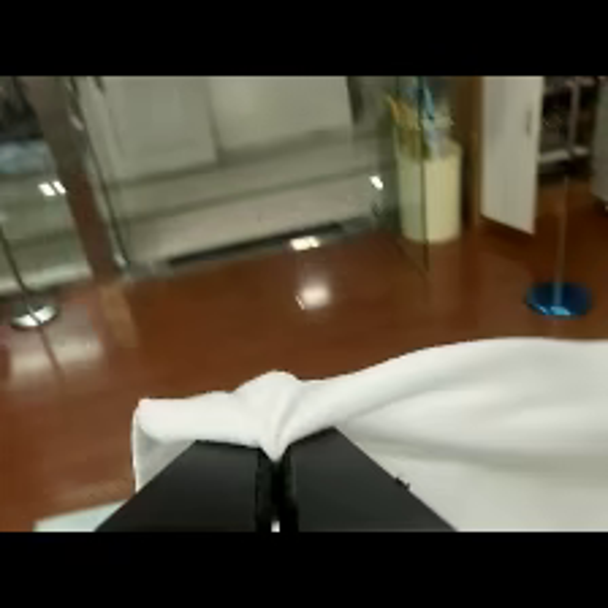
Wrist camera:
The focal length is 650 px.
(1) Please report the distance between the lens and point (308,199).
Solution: 2.25 m.
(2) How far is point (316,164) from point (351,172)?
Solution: 0.13 m.
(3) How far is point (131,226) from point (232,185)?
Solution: 0.36 m.
